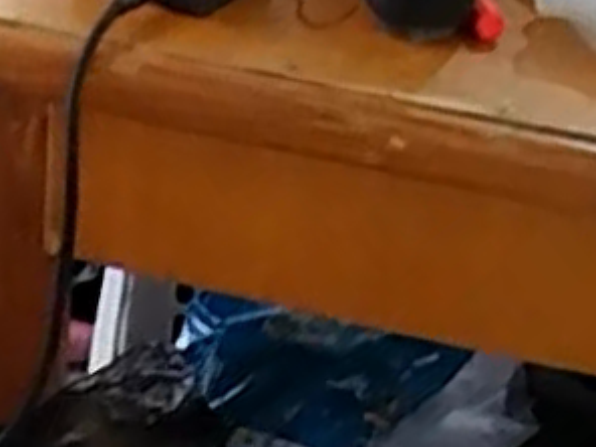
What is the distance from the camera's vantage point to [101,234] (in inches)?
23.04

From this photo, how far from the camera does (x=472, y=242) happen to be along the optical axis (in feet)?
1.81

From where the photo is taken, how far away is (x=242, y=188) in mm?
558

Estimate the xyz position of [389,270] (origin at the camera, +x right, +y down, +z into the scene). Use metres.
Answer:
(0.041, 0.021, 0.573)

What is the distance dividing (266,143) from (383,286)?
3.77 inches

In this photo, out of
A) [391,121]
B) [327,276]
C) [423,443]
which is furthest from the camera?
[423,443]

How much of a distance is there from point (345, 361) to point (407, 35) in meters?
0.34

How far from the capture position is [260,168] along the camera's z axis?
550 millimetres

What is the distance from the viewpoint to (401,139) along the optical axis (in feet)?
1.69

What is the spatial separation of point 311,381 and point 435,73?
34.4 centimetres

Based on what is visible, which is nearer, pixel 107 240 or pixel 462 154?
pixel 462 154

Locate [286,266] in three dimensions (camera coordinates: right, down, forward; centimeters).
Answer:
(-0.5, 2.0, 58.1)

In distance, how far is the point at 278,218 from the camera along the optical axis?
565 mm

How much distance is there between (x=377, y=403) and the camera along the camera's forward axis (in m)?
0.85

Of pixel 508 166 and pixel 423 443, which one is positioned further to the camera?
pixel 423 443

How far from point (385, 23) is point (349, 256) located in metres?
0.11

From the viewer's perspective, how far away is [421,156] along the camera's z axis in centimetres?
52.3

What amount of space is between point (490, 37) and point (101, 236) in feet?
0.65

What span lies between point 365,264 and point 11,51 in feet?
0.59

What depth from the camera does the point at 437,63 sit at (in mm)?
567

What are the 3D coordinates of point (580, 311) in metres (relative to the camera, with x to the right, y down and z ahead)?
(0.123, 0.038, 0.561)

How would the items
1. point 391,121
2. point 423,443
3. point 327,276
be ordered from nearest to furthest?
1. point 391,121
2. point 327,276
3. point 423,443
